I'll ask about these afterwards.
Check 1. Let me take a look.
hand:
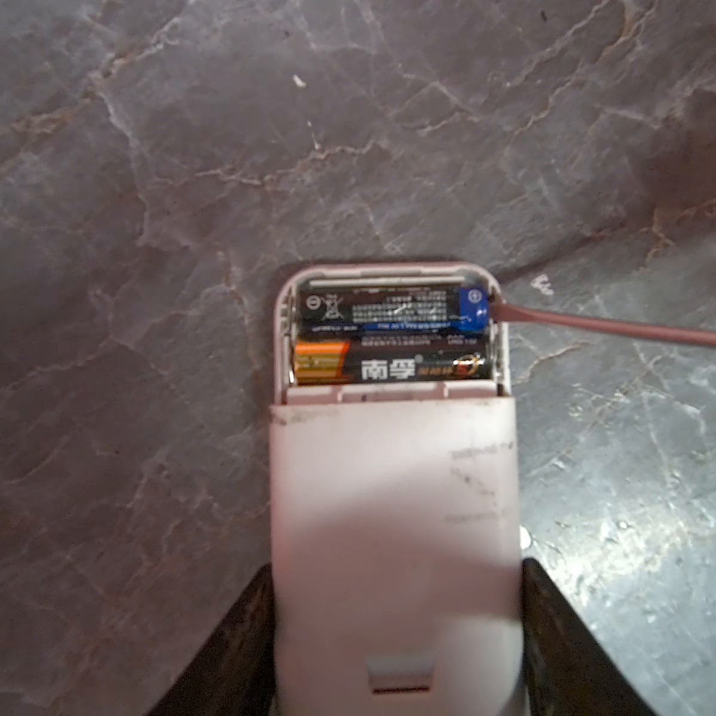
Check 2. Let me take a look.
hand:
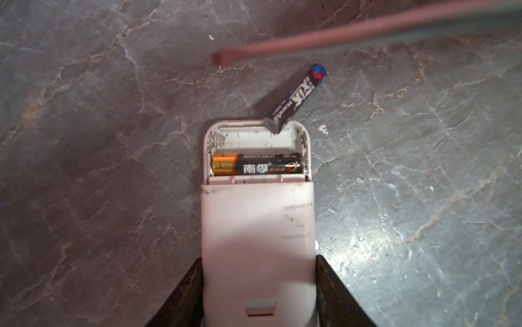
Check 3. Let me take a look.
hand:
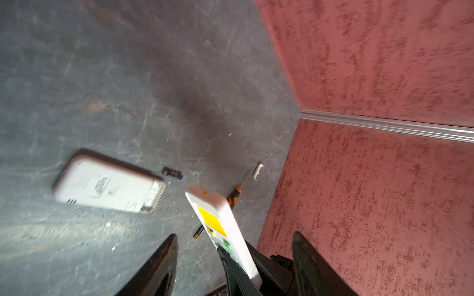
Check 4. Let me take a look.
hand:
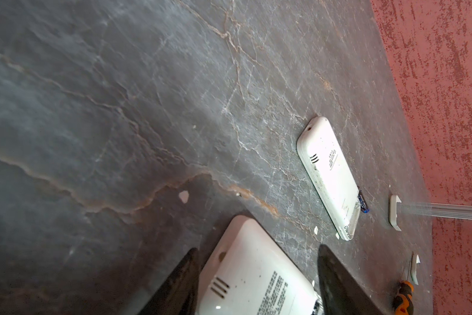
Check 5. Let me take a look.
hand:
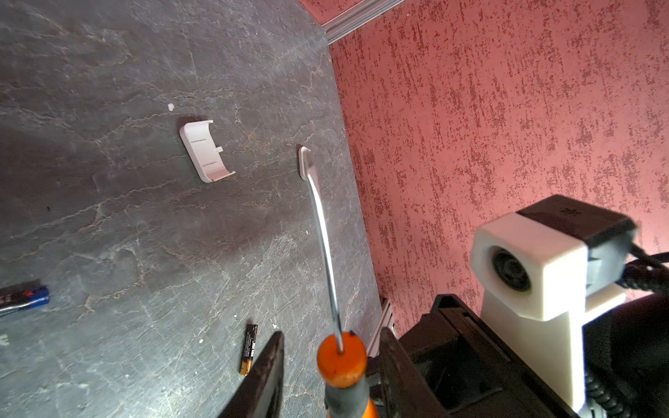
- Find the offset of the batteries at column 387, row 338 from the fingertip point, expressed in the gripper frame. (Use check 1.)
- Left: 1 mm; up: 51 mm; forward: 21 mm.
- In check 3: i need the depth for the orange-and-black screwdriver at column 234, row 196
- Approx. 479 mm.
